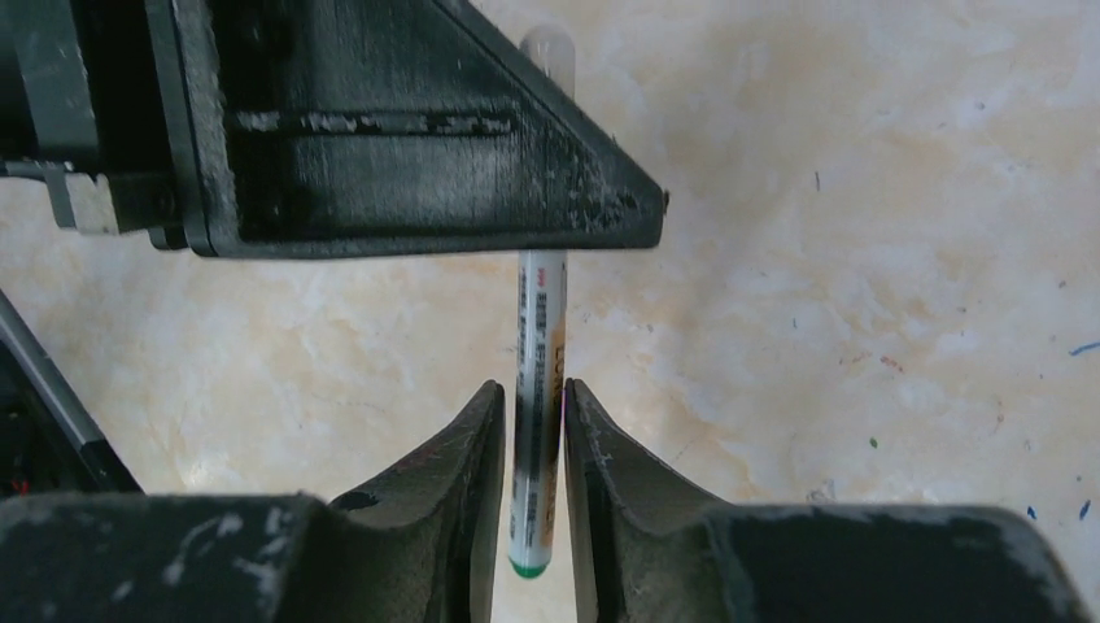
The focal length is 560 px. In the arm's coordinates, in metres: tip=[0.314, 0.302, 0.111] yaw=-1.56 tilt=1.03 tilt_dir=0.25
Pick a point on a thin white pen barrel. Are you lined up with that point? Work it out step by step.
Thin white pen barrel: pixel (536, 519)
Where the gripper would land if lowered vertically: (535, 392)
Error right in the picture ≈ 0.005 m
Error up in the picture ≈ -0.030 m
Picture right, in the arm's axes = (cos(yaw), sin(yaw)) = (cos(-1.56), sin(-1.56)) = (0.011, -1.000)
Picture up, in the arm's axes = (-sin(yaw), cos(yaw)) = (1.000, 0.011)
Move = error right * picture right + error up * picture up = 0.005 * (0.011, -1.000) + (-0.030) * (1.000, 0.011) = (-0.030, -0.005) m
New position = tip + move = (0.314, 0.302) + (-0.030, -0.005) = (0.284, 0.297) m
Length of the move = sqrt((-0.030)^2 + (-0.005)^2) = 0.030 m
Lined up (within 0.02 m)? 0.030 >= 0.02, so no
